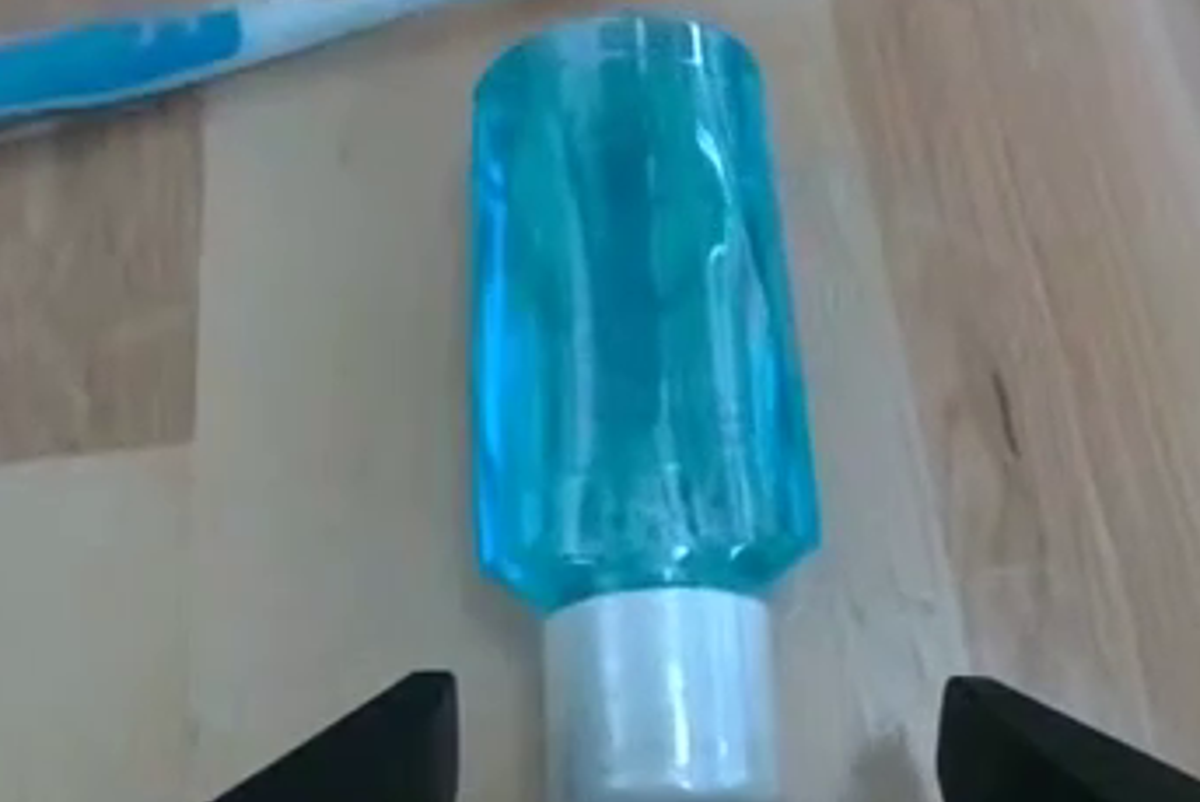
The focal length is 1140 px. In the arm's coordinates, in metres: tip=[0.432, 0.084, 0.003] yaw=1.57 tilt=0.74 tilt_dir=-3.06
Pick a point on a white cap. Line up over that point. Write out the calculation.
White cap: pixel (662, 709)
Going straight down, the gripper lands at: (702, 719)
Gap right in the image ≈ -0.004 m
Gap up in the image ≈ -0.001 m
Image right, in the arm's axes = (cos(yaw), sin(yaw)) = (cos(1.57), sin(1.57)) = (0.001, 1.000)
Image up, in the arm's axes = (-sin(yaw), cos(yaw)) = (-1.000, 0.001)
Move = gap right × image right + gap up × image up = -0.004 × (0.001, 1.000) + (-0.001) × (-1.000, 0.001) = (0.001, -0.004) m
New position = tip + move = (0.432, 0.084) + (0.001, -0.004) = (0.433, 0.080) m
Distance to move = √(0.001² + (-0.004)²) = 0.004 m
Lined up to begin with (within 0.02 m)? 0.004 < 0.02, so yes
